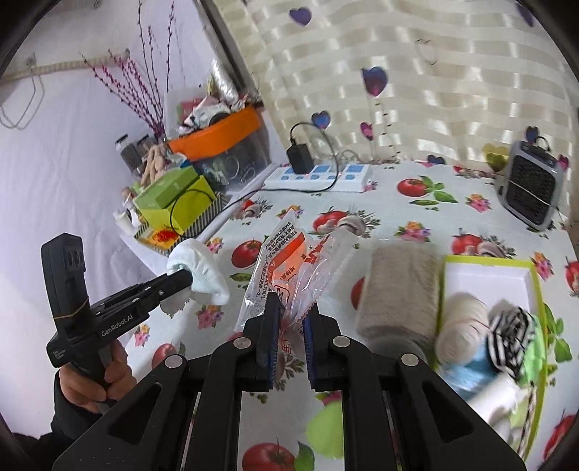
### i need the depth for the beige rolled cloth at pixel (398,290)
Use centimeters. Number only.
19

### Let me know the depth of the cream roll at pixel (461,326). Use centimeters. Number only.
13

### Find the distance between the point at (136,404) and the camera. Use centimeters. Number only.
4

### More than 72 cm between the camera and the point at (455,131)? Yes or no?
no

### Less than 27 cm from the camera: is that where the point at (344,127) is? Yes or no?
no

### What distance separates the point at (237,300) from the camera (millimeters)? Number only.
341

